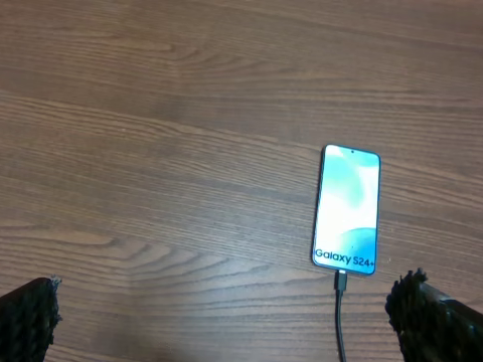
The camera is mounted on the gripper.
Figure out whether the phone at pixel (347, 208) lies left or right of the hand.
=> I'm going with right.
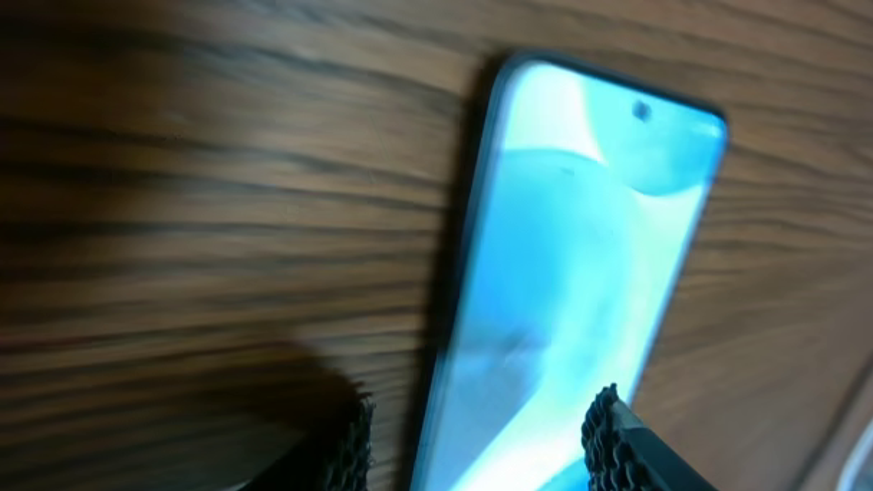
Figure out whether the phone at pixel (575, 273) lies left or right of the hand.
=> I'm going with right.
